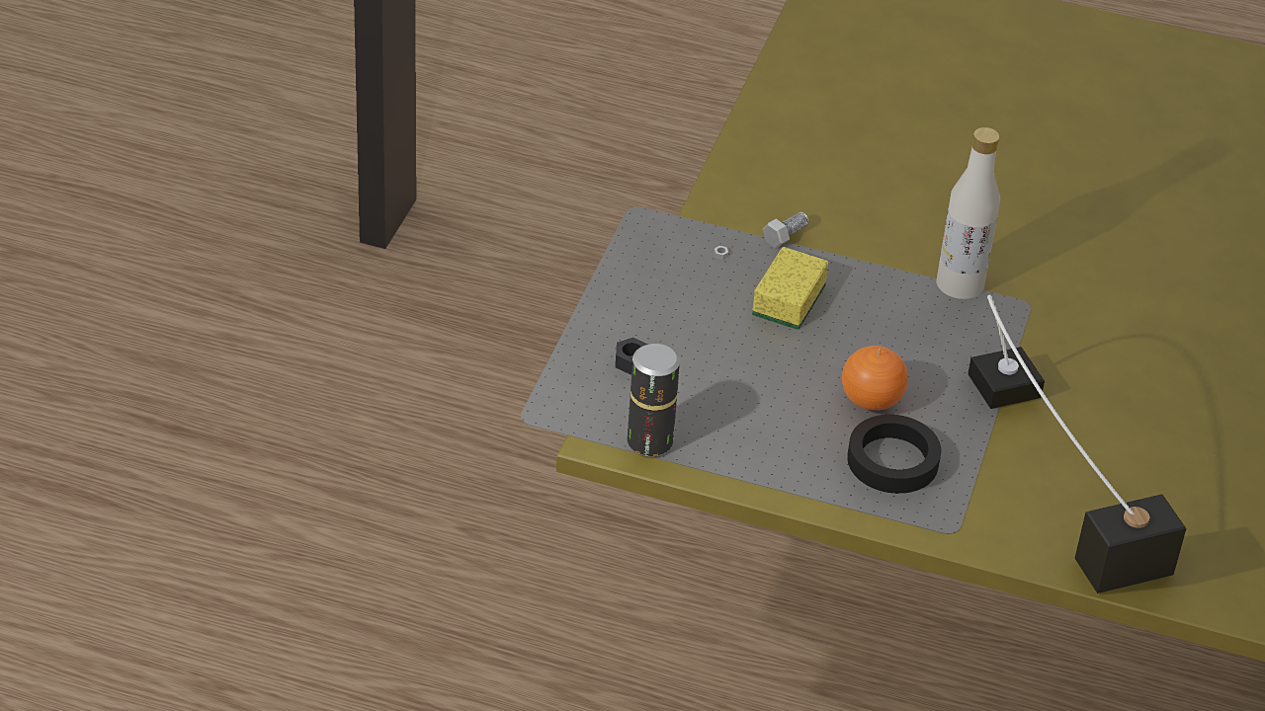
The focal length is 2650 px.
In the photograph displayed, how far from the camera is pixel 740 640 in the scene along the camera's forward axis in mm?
3992

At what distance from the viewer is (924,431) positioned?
3.057 meters

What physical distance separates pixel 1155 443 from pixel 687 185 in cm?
182.3

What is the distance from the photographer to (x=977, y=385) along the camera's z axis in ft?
10.315

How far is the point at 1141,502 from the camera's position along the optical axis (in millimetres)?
2912

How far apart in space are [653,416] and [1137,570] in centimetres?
56.0

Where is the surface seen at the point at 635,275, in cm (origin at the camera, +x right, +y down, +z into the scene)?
(0.4, -9.9, 327.2)

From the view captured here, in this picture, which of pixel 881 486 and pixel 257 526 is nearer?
pixel 881 486

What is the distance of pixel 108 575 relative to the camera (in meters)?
4.024

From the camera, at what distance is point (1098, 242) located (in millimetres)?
3367

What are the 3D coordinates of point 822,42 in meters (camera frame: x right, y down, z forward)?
(0.262, -0.431, 3.658)

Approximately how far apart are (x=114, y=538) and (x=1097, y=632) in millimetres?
1512

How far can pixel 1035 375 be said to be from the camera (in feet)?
10.256

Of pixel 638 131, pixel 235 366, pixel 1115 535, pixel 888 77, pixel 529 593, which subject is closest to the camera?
pixel 1115 535

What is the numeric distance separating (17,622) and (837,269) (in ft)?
4.684

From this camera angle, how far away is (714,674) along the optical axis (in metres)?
3.939

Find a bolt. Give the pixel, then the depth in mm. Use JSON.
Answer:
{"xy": [784, 229], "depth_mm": 3307}

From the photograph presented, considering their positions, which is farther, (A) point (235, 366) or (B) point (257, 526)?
(A) point (235, 366)
